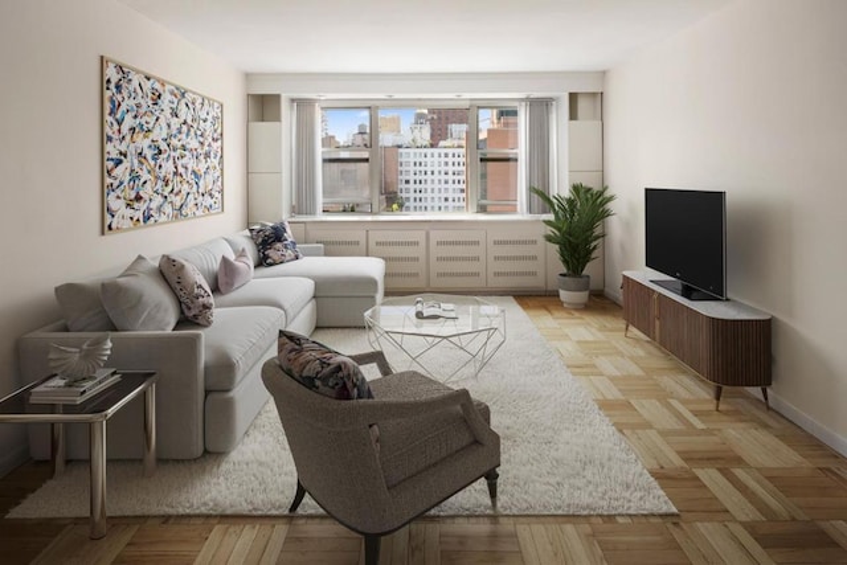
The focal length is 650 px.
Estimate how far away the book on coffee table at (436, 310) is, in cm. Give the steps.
Endpoints: (414, 308), (455, 308)
Actual size ≈ 28.3 cm
Size in pixels = 455 - 414 = 41 px
Depth = focal length · actual size / size in pixels = 650 · 28.3 / 41 = 448.7 cm
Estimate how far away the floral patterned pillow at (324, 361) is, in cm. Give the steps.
Endpoints: (277, 347), (373, 395)
Actual size ≈ 33.4 cm
Size in pixels = √((373 - 277)² + (395 - 347)²) = 107 px
Depth = focal length · actual size / size in pixels = 650 · 33.4 / 107 = 202.9 cm
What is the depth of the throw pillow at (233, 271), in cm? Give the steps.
Endpoints: (223, 254), (223, 295)
Actual size ≈ 30.4 cm
Size in pixels = 295 - 254 = 41 px
Depth = focal length · actual size / size in pixels = 650 · 30.4 / 41 = 482.0 cm
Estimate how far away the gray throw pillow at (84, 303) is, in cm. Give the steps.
Endpoints: (55, 287), (114, 329)
Actual size ≈ 34.7 cm
Size in pixels = √((114 - 55)² + (329 - 287)²) = 72 px
Depth = focal length · actual size / size in pixels = 650 · 34.7 / 72 = 313.3 cm
